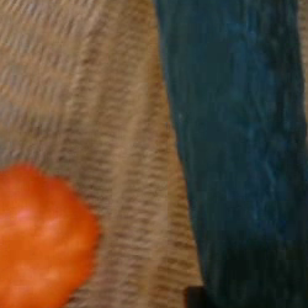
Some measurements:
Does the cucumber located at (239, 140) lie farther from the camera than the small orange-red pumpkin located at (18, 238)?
No.
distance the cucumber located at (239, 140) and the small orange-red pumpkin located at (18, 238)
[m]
Approximately 0.228 metres.
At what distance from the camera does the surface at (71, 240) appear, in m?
Somewhere near 0.370 metres.
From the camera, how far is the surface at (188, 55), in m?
Roughly 0.157 metres.
